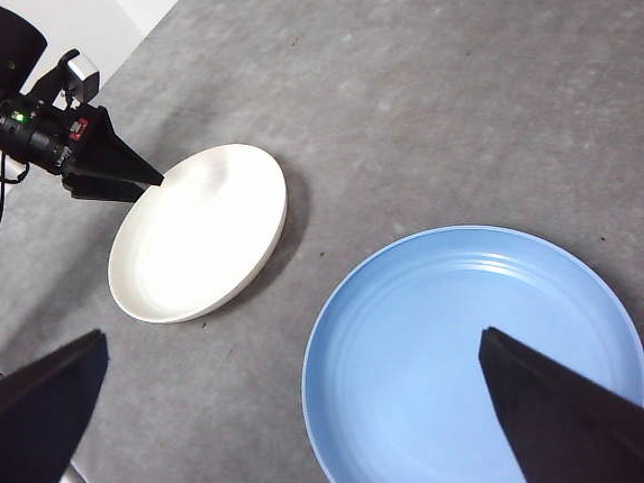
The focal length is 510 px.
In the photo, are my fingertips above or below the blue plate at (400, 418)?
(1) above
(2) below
1
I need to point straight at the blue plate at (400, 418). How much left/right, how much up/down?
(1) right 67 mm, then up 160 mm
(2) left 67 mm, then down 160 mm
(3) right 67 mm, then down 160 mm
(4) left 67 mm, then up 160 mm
3
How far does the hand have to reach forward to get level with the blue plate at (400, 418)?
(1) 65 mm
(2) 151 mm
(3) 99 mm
2
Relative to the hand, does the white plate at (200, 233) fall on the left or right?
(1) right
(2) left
2
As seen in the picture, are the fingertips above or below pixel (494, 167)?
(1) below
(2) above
1
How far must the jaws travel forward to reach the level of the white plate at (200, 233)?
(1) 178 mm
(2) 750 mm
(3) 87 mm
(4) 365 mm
4
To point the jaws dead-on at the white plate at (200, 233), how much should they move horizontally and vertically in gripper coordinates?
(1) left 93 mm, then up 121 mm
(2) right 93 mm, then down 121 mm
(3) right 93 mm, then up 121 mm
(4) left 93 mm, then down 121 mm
4
